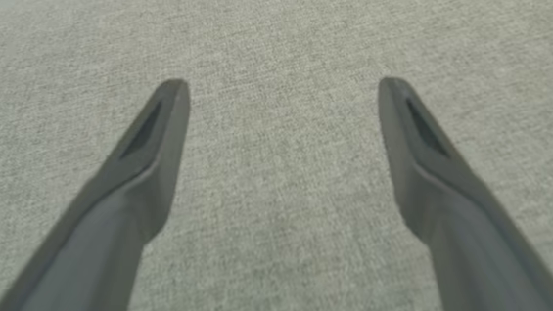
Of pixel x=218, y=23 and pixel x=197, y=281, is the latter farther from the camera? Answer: No.
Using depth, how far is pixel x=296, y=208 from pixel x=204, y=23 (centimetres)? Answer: 10.9
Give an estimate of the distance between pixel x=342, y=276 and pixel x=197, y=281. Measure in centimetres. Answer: 3.7
